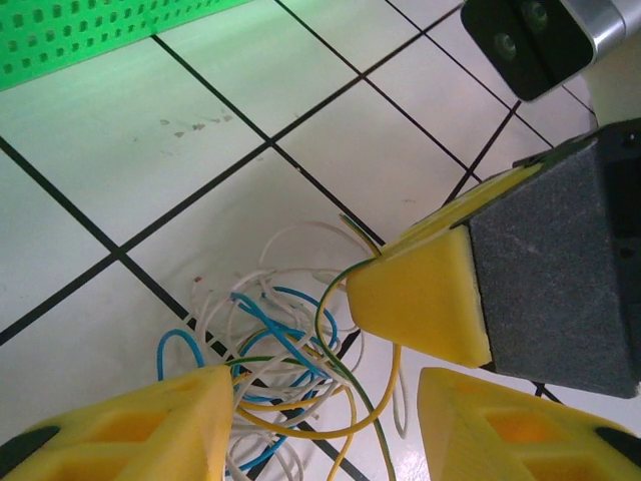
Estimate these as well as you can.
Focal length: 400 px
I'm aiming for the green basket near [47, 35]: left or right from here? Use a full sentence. Horizontally, the green basket is offset from the gripper to the left.
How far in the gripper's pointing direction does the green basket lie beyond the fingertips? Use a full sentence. Along the gripper's pointing direction, the green basket lies ahead of the fingertips by 11.7 centimetres.
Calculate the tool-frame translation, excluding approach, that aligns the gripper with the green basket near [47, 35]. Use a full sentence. The in-plane displacement from the gripper axis to the green basket near [47, 35] amounts to 11.6 centimetres left and 7.7 centimetres up.
